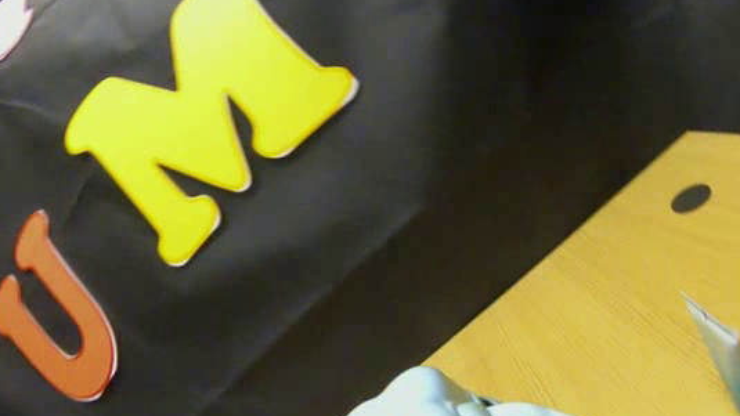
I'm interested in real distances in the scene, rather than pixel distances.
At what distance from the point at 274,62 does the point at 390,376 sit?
0.511 metres

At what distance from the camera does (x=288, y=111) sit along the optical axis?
549 millimetres

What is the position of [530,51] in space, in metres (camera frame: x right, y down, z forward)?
(0.194, -0.242, 0.524)

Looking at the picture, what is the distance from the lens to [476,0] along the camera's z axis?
51.7cm

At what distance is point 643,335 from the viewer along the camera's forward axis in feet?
1.074

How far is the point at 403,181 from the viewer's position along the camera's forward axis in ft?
1.818

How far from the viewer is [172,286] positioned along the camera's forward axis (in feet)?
1.922

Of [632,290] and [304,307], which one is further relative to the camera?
[304,307]

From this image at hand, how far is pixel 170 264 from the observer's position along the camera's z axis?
58.1 centimetres

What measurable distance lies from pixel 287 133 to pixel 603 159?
1.415 feet

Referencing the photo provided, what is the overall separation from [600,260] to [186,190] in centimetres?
55.2

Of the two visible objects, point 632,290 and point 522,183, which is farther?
point 522,183

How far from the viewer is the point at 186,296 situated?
0.586 m

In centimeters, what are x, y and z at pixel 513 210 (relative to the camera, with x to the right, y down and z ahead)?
(18.9, 0.3, 55.8)

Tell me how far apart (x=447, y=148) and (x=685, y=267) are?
32.8 centimetres

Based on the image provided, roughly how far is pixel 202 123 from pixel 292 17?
0.622ft

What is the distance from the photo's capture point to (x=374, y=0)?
52.5 cm

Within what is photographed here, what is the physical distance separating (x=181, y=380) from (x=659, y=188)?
0.781 meters

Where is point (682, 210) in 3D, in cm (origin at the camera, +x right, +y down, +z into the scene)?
(36.2, -0.4, 42.0)

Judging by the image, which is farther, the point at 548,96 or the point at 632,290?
the point at 548,96

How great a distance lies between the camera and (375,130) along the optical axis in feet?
1.793
